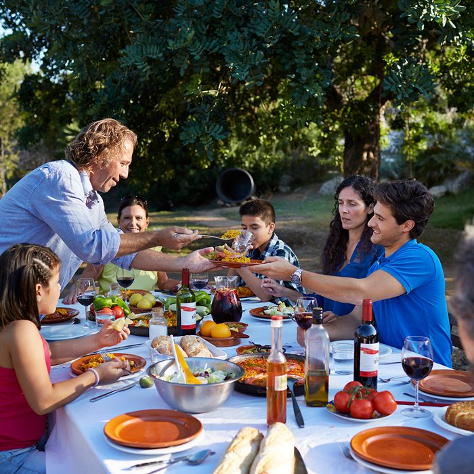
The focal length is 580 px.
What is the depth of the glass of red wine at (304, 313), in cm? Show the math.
Opposite edges: (311, 296), (300, 328)
Real span parallel to the image plane ≈ 16.3 cm
Apparent span = √((311 - 300)² + (328 - 296)²) = 34 px
Depth = focal length · real span / apparent span = 580 · 16.3 / 34 = 278.1 cm
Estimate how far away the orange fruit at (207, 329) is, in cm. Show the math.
Opposite edges: (208, 320), (208, 337)
Real span parallel to the image plane ≈ 9.6 cm
Apparent span = 337 - 320 = 17 px
Depth = focal length · real span / apparent span = 580 · 9.6 / 17 = 327.5 cm
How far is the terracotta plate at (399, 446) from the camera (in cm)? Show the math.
Opposite edges: (350, 441), (443, 447)
Real span parallel to the image plane ≈ 30.4 cm
Apparent span = √((443 - 350)² + (447 - 441)²) = 93 px
Depth = focal length · real span / apparent span = 580 · 30.4 / 93 = 189.6 cm
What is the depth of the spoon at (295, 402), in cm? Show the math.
Opposite edges: (290, 377), (300, 428)
Real span parallel to the image plane ≈ 19.8 cm
Apparent span = √((300 - 290)² + (428 - 377)²) = 52 px
Depth = focal length · real span / apparent span = 580 · 19.8 / 52 = 220.8 cm
